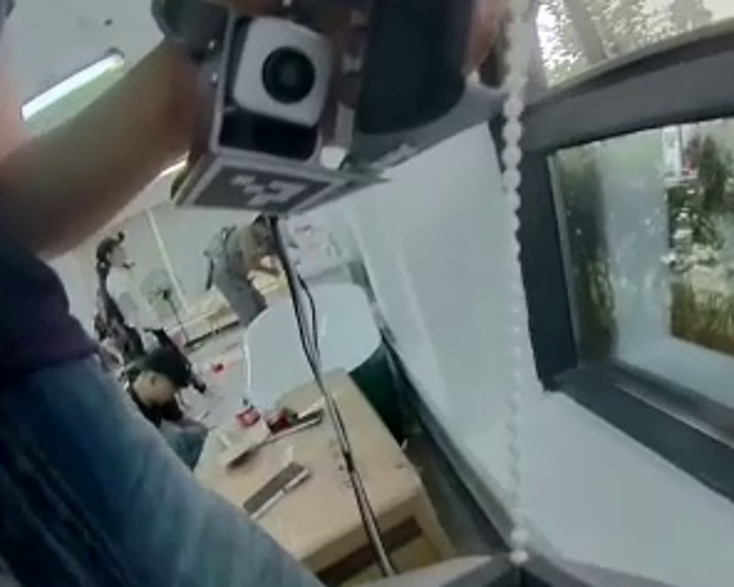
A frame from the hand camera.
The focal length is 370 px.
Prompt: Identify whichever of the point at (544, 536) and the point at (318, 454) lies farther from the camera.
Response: point at (318, 454)

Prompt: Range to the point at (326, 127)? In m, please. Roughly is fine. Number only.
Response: 0.14

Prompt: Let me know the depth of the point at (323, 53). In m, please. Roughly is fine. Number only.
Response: 0.12

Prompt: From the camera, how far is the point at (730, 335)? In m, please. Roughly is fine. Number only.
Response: 0.50

